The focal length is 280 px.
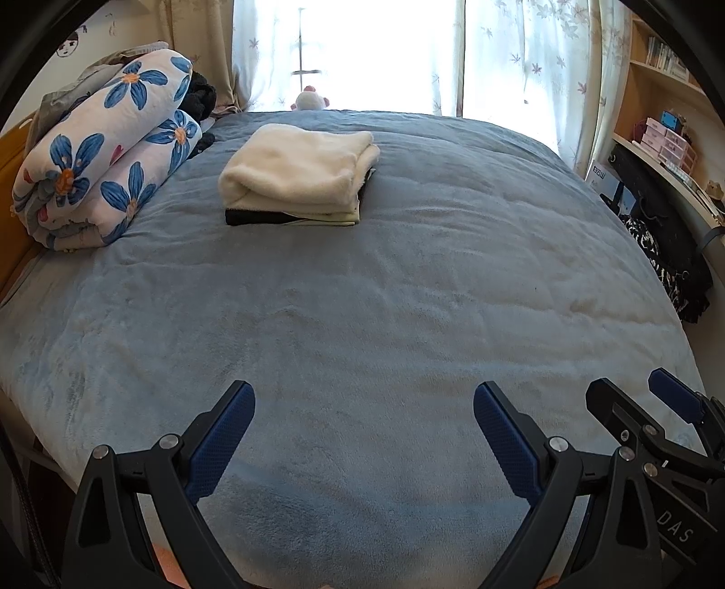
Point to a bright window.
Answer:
(385,45)

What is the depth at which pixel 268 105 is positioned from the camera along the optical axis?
1.082 meters

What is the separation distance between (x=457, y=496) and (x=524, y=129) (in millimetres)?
1514

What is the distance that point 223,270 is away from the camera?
40.6cm

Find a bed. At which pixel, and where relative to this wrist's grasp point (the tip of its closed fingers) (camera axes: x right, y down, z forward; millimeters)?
[408,317], offset (60, -22, 221)

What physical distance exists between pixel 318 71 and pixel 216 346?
1373mm

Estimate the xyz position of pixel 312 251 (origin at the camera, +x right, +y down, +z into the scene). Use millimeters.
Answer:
(-77, -89, 436)

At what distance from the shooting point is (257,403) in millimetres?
271

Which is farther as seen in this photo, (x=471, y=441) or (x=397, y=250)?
(x=397, y=250)

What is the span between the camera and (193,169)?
670 mm

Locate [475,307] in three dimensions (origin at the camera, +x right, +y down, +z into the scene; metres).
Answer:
(0.161, 0.000, 0.368)

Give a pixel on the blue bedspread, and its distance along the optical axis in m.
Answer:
(408, 281), 0.397 m

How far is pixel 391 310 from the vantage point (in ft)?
1.177

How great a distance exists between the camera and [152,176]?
553 millimetres

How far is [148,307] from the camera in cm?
35.0

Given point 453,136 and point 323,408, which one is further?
point 453,136

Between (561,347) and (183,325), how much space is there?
21.16 inches

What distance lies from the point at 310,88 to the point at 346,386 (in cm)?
140.5

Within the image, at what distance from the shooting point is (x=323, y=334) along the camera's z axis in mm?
334

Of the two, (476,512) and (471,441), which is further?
(471,441)
